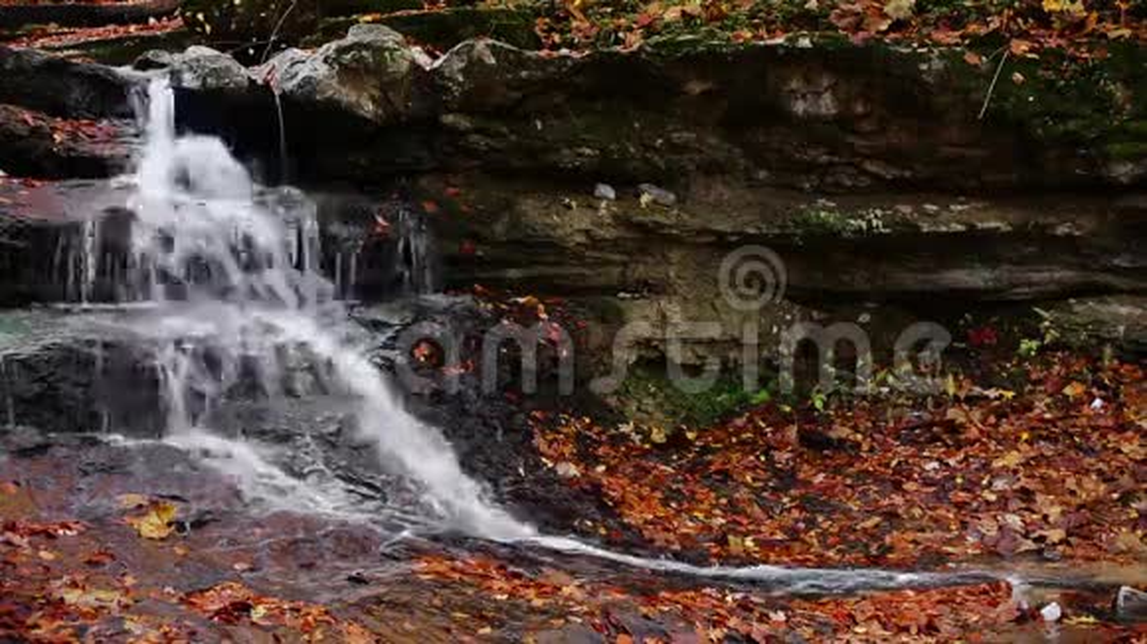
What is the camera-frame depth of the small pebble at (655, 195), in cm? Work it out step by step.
Edge pixels: (638, 197), (676, 196)
Actual span parallel to the image plane ≈ 37.8 cm
Apparent span = sqrt((676 - 638)^2 + (197 - 196)^2) = 38 px
Focal length ≈ 970 px
Distance from the camera = focal length * actual span / apparent span = 970 * 37.8 / 38 = 964.9 cm
